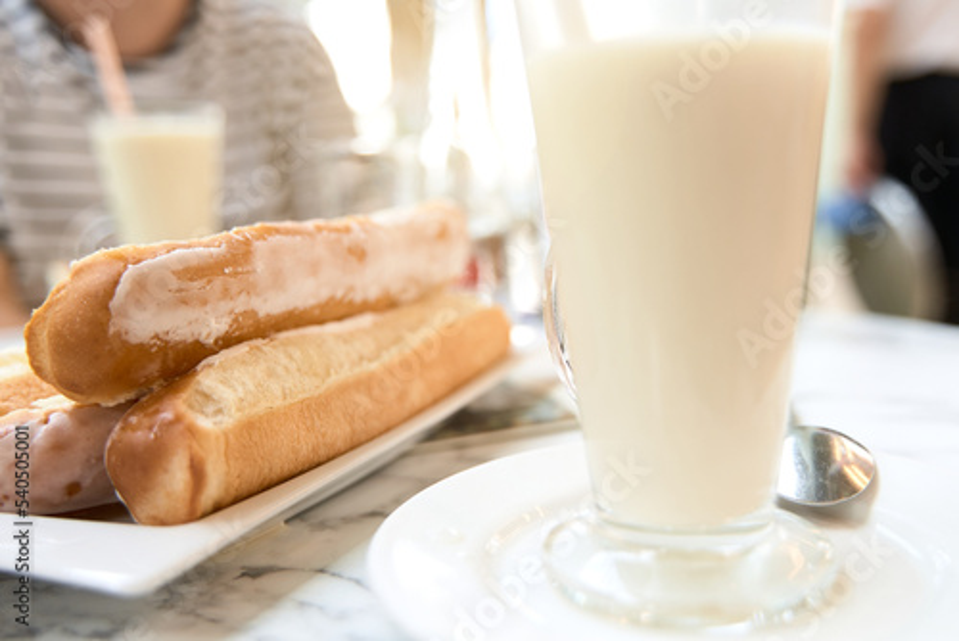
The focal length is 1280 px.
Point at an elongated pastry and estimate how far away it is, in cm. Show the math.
Pixel: (233, 294)
Edges: (29, 348), (467, 233)
Size in pixels = sqrt((467 - 29)^2 + (348 - 233)^2) = 453 px
Actual size ≈ 13.7 cm
Distance from the camera = focal length * actual size / size in pixels = 1280 * 13.7 / 453 = 38.7 cm
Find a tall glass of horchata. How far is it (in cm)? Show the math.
Pixel: (162, 169)
Edges: (158, 100), (165, 238)
Size in pixels = sqrt((165 - 158)^2 + (238 - 100)^2) = 138 px
Actual size ≈ 8.6 cm
Distance from the camera = focal length * actual size / size in pixels = 1280 * 8.6 / 138 = 79.8 cm
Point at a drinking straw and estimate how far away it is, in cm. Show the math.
Pixel: (108, 66)
Edges: (93, 16), (125, 114)
Size in pixels = sqrt((125 - 93)^2 + (114 - 16)^2) = 103 px
Actual size ≈ 6.6 cm
Distance from the camera = focal length * actual size / size in pixels = 1280 * 6.6 / 103 = 82.0 cm
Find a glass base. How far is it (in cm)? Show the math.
Pixel: (691, 572)
Edges: (549, 569), (833, 576)
Size in pixels = sqrt((833 - 549)^2 + (576 - 569)^2) = 284 px
Actual size ≈ 7.0 cm
Distance from the camera = focal length * actual size / size in pixels = 1280 * 7.0 / 284 = 31.5 cm
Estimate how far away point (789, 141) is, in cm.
32.5
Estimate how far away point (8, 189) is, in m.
1.023
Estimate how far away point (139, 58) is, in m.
1.078
